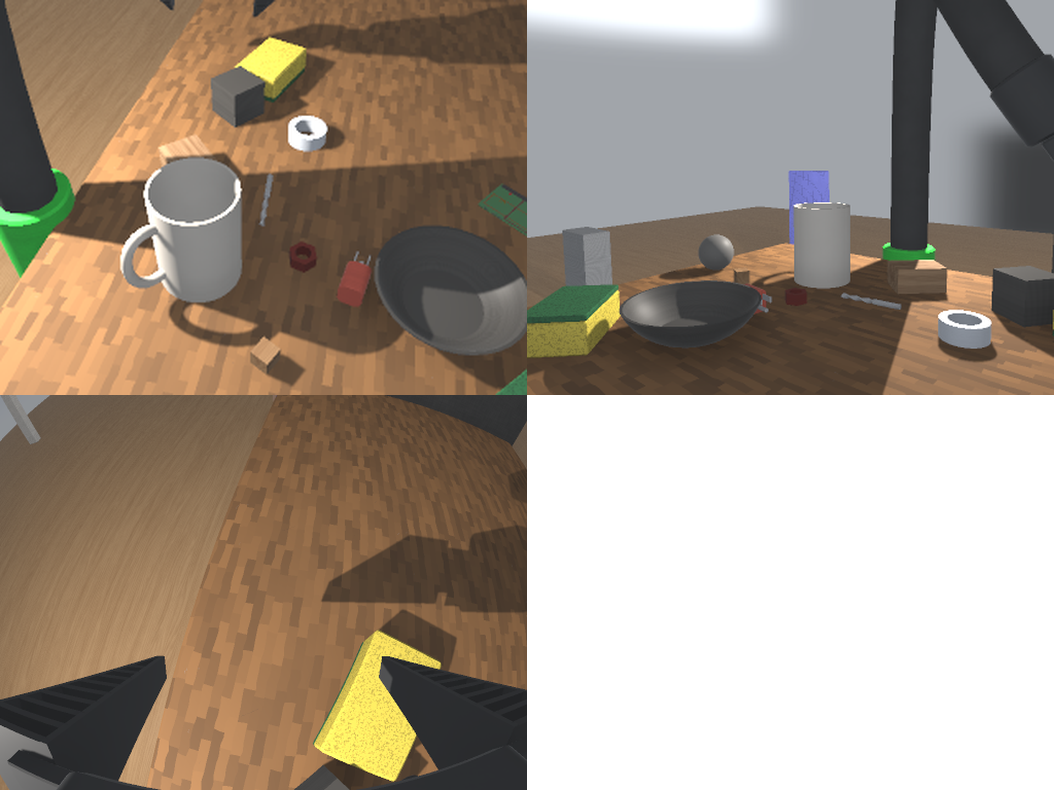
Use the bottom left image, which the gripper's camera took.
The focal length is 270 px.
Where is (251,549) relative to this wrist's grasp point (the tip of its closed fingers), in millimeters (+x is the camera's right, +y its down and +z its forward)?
(-18, -80, 144)

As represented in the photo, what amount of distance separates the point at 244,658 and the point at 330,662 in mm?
73

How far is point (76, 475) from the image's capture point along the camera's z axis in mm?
1327

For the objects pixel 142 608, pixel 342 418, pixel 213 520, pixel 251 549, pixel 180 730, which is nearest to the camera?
pixel 180 730

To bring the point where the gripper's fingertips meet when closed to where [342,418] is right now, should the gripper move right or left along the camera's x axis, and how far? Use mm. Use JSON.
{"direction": "right", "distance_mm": 132}

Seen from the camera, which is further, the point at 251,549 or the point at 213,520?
the point at 213,520

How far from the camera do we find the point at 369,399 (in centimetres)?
42.8

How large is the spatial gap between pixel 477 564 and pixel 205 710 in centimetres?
33.5

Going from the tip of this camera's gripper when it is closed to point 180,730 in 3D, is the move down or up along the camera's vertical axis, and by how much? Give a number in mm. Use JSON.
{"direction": "down", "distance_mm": 77}

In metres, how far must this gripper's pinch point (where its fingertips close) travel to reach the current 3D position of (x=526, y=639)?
0.319

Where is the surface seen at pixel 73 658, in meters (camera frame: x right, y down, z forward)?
(-0.726, 0.254, 0.836)

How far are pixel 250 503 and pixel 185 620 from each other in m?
0.677

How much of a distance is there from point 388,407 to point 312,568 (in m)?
0.433

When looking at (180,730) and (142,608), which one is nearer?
(180,730)

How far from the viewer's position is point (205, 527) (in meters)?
1.064

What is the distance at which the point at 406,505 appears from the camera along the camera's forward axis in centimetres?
29.3

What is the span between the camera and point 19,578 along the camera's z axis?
1.011 m

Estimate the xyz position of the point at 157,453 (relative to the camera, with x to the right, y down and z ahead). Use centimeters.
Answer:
(-60.6, -80.1, 133.2)

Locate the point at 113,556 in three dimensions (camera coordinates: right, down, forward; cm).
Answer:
(-63.9, -15.6, 102.7)

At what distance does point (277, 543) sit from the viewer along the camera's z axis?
0.889ft

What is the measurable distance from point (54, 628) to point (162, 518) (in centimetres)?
67.8

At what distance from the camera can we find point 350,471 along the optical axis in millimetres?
319

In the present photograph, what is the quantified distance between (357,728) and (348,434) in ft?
1.317

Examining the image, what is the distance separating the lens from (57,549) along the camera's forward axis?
1.069 meters

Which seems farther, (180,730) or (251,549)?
(251,549)

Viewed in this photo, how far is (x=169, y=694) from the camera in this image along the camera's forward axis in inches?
8.26

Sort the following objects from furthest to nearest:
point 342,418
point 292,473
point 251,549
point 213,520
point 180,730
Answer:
point 213,520, point 342,418, point 292,473, point 251,549, point 180,730
